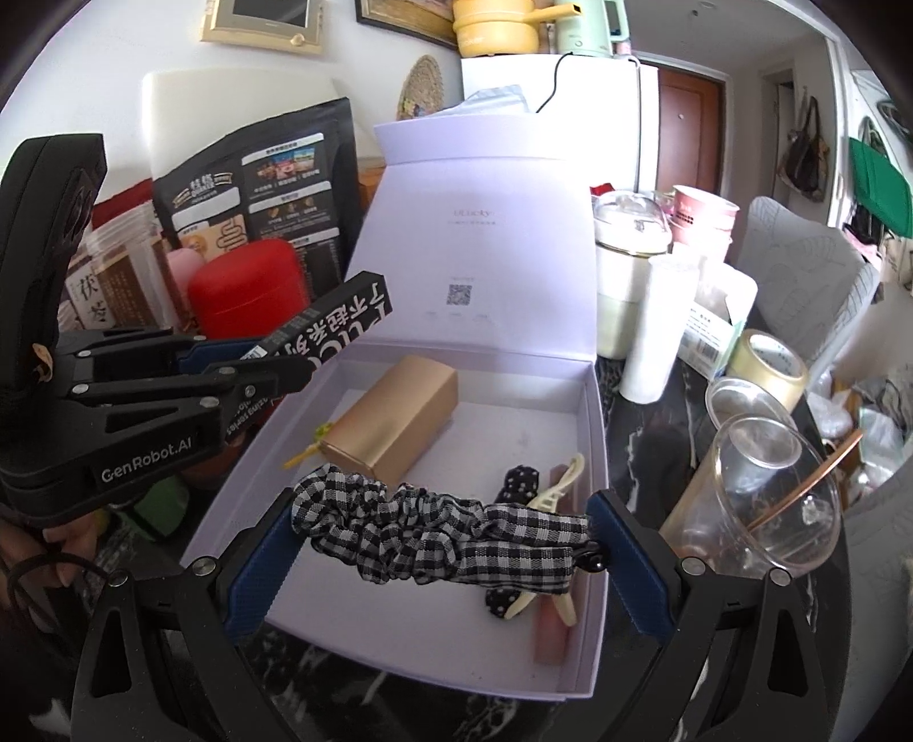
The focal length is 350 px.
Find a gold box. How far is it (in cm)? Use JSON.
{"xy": [394, 419], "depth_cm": 21.9}
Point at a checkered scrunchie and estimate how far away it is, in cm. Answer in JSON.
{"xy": [439, 540], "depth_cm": 9.3}
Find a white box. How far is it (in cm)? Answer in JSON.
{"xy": [590, 439], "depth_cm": 21.7}
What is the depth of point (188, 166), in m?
0.233
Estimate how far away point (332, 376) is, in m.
0.300
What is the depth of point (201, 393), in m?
0.099
